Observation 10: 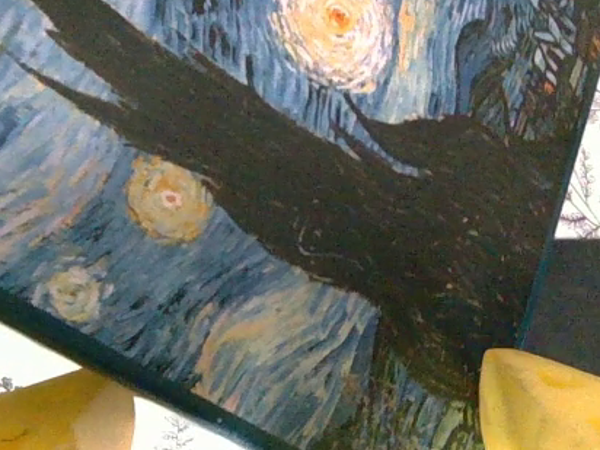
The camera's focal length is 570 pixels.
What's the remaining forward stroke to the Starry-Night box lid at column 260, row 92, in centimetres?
1.2 centimetres.
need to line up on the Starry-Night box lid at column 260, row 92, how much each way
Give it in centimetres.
0.7 centimetres to the left; 4.7 centimetres up.
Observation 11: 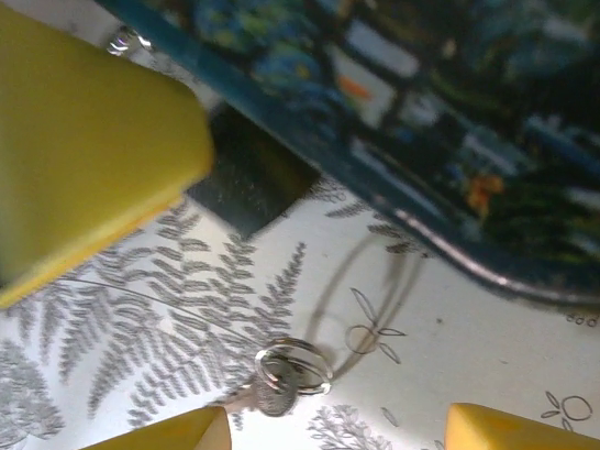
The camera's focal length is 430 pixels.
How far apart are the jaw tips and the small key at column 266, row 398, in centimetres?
4.1 centimetres.
